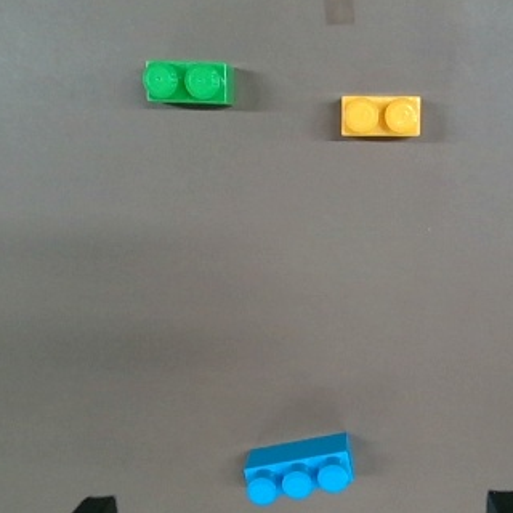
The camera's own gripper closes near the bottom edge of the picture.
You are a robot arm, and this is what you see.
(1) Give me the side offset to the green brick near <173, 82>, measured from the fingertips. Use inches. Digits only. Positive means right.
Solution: -4.8
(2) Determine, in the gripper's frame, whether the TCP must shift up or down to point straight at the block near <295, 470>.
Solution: down
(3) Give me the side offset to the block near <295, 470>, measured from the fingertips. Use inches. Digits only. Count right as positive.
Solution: -1.3
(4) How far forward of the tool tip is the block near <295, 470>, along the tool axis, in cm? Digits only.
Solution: 37.2
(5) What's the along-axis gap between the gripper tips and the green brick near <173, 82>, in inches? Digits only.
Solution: 12.8
